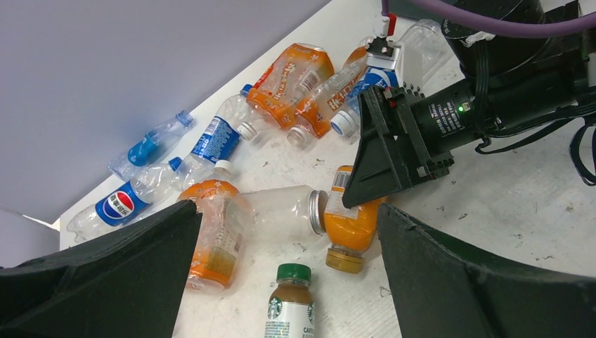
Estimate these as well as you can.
axial distance tip to the green cap (m):
0.050
sideways alignment to the orange bottle at column 301, row 68 (m; positive means right):
0.009
depth of the orange bottle at column 301, row 68 (m):
0.499
